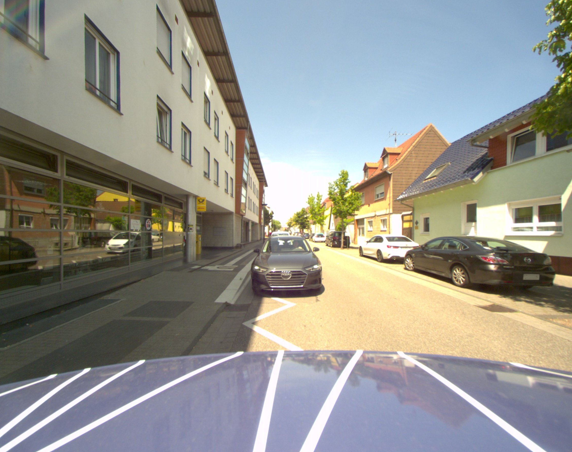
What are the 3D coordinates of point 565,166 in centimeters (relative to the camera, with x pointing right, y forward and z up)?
(967, 831, 205)

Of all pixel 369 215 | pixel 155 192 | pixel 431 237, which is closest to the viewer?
pixel 155 192

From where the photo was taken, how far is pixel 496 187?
10.9m

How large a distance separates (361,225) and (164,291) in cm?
2572

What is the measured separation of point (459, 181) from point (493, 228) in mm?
2727

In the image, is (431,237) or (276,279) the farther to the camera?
(431,237)

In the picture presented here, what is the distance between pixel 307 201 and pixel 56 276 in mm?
36328

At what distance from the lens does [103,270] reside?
347 inches

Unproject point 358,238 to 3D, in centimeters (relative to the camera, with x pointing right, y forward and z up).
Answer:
(922, 2958, -158)

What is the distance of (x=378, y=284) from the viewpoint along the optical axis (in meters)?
7.47

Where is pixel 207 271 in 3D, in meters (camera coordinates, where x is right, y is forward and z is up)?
(-2.99, 8.75, -1.73)

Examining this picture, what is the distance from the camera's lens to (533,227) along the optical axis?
30.8 ft

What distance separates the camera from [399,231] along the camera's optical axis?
20.5m

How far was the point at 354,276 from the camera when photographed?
340 inches

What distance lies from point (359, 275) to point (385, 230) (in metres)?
14.2

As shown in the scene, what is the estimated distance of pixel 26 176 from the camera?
4.24 metres

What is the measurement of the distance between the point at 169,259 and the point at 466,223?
603 inches

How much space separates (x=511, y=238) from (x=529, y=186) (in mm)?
2223

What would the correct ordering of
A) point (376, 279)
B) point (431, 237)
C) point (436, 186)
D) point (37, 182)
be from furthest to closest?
point (431, 237) → point (436, 186) → point (376, 279) → point (37, 182)

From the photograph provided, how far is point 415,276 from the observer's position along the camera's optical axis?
885 centimetres

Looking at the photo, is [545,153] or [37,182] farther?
[545,153]

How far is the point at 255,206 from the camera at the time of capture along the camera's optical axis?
33.0 metres
